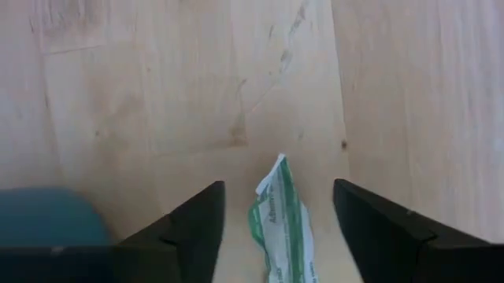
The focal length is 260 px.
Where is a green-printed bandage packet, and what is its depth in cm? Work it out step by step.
Pixel: (279, 218)
Opposite edges: (251, 231), (308, 215)
Apparent size = √((308 − 251)² + (231 − 215)²) = 59 px
Real size ≈ 2.8 cm
Depth = focal length × real size / apparent size = 260 × 2.8 / 59 = 12.3 cm
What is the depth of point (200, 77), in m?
0.119
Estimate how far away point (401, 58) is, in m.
0.113
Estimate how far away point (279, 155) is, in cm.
11.8
